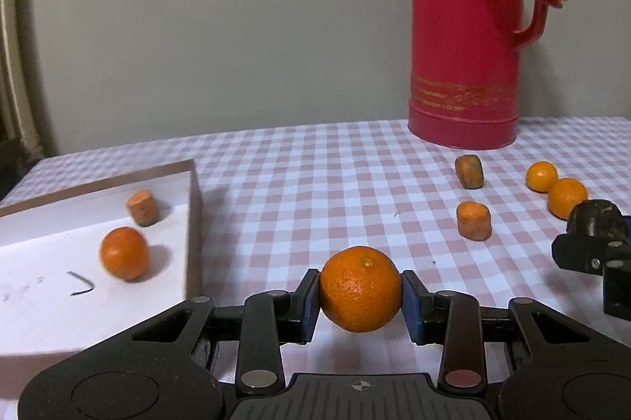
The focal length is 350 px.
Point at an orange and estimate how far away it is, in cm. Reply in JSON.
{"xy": [360, 281], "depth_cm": 13.1}
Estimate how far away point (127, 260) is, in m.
0.206
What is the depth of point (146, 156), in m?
0.430
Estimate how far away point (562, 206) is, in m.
0.269
